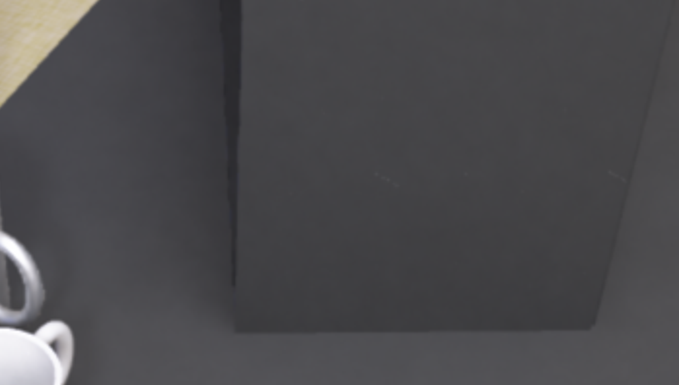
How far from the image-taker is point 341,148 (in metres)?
0.870

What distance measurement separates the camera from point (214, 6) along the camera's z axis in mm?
1229

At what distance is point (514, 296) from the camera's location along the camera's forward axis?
3.136 ft

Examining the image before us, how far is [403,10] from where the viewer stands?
815 millimetres

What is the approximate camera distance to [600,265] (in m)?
0.945

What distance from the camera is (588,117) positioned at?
2.858 feet

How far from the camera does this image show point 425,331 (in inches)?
38.18
